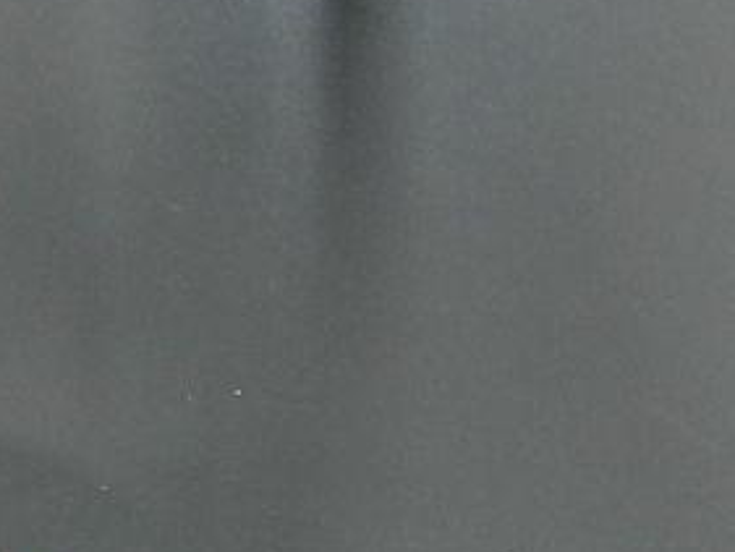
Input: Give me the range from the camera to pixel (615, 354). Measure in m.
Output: Roughly 0.332 m.
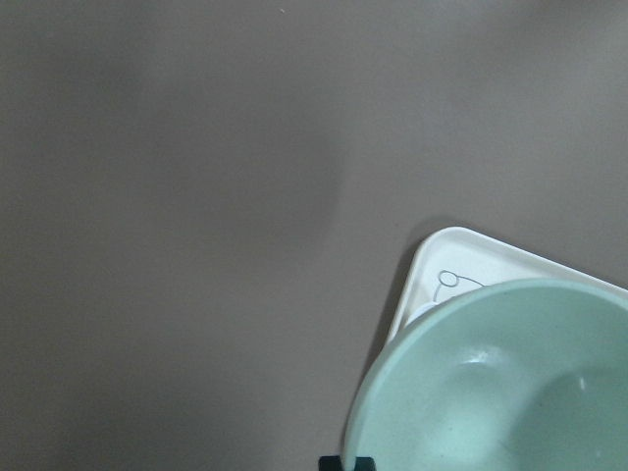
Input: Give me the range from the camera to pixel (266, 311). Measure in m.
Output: Roughly 0.332 m.
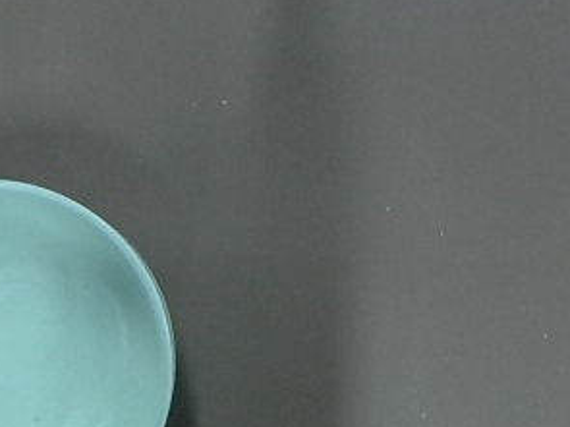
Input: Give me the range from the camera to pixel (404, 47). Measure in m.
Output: Roughly 0.373 m.
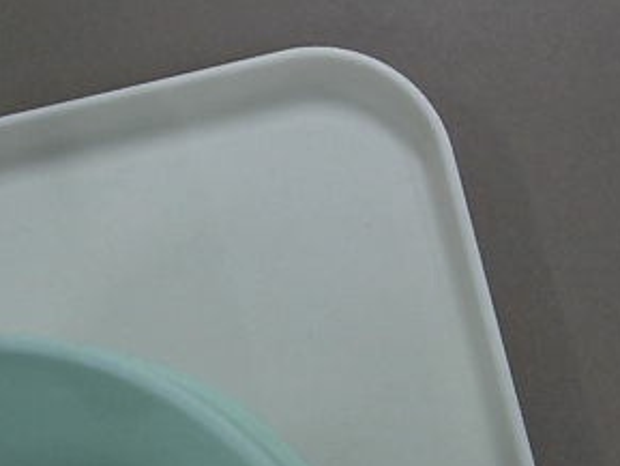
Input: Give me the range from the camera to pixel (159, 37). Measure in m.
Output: Roughly 0.265 m.
